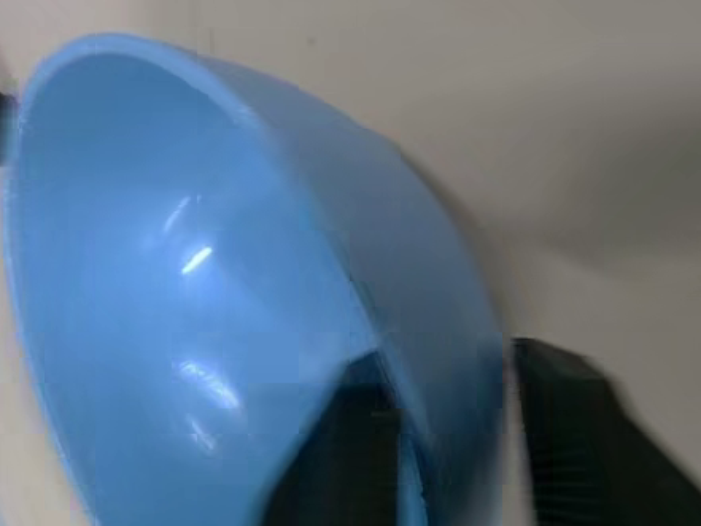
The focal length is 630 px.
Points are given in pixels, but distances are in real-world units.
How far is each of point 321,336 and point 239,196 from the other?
4.3cm

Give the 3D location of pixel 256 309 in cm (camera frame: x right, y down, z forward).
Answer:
(-2.6, 1.3, 18.1)

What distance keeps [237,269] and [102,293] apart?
3.7 centimetres

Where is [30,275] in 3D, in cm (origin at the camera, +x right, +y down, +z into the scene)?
(-8.2, 0.4, 16.8)

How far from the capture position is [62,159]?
151 mm

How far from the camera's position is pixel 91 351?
18.1 cm

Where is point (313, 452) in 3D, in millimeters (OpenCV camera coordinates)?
(-4, 21, 67)

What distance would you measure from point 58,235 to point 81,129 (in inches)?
1.39

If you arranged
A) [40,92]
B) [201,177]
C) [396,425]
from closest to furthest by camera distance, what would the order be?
[396,425] → [40,92] → [201,177]

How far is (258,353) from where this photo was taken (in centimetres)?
18.3

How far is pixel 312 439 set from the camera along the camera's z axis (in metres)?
0.07

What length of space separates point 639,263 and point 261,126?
72 millimetres

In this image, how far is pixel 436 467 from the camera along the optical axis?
71 mm

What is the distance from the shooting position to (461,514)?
0.07m

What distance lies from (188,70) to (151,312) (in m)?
0.11

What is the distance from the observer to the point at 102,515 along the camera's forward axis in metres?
0.17

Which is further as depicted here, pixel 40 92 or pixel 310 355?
pixel 310 355

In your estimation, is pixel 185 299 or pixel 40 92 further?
pixel 185 299

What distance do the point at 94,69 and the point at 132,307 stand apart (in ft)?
0.26

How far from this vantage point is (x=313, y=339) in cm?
17.4

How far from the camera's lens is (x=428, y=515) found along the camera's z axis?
0.07m

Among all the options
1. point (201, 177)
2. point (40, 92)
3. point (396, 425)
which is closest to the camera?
point (396, 425)

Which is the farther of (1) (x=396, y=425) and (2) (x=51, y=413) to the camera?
(2) (x=51, y=413)
